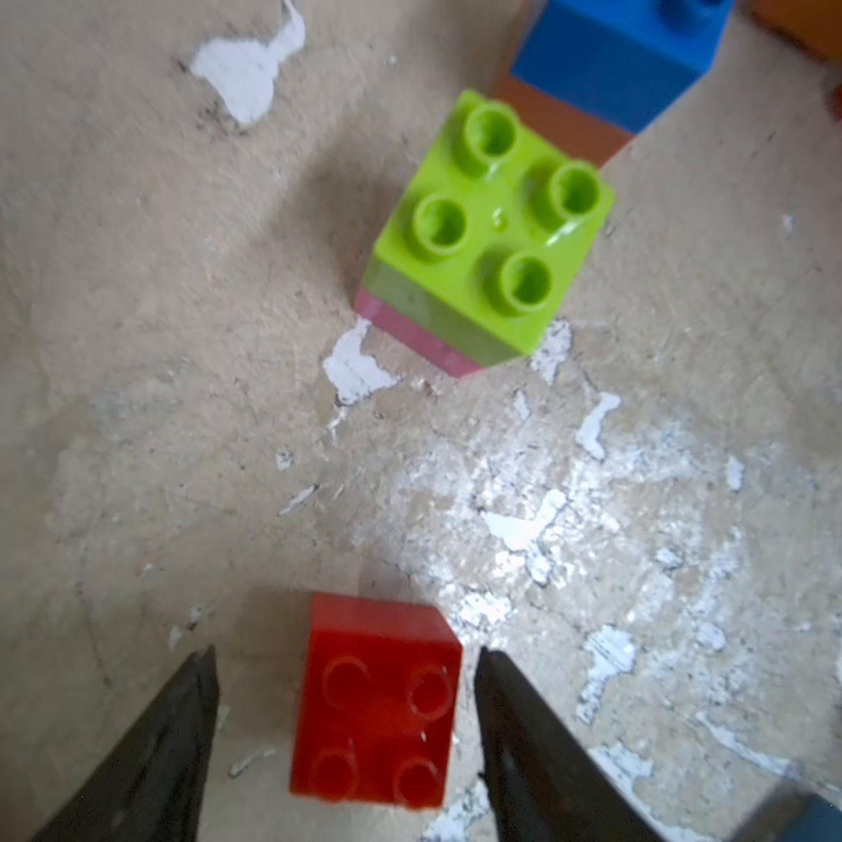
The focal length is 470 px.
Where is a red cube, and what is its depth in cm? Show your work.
Position in the image: (383, 656)
Opposite edges: (302, 693), (453, 712)
Size in pixels = √((453 − 302)² + (712 − 693)²) = 152 px
Actual size ≈ 3.0 cm
Depth = focal length × actual size ÷ size in pixels = 470 × 3.0 ÷ 152 = 9.3 cm
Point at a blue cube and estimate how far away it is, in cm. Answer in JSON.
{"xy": [612, 57], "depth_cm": 8.8}
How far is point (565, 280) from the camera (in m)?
0.08
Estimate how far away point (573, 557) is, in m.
0.12
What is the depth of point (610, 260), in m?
0.12
